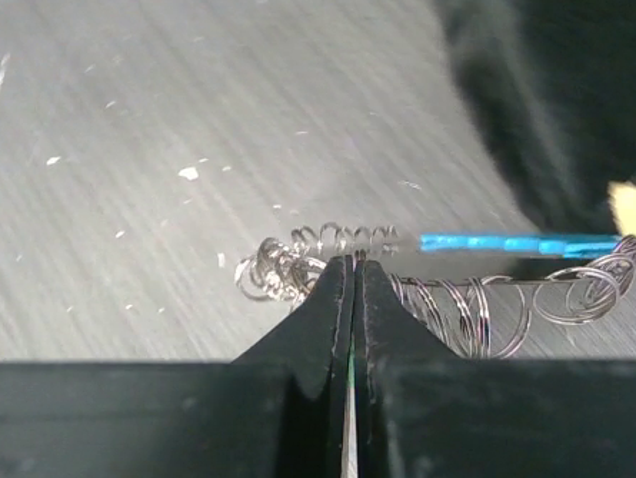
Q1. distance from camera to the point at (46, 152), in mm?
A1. ~418mm

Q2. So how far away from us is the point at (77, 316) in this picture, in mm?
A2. ~396mm

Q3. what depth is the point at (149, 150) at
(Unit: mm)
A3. ~398mm

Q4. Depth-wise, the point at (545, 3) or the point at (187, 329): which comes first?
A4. the point at (545, 3)

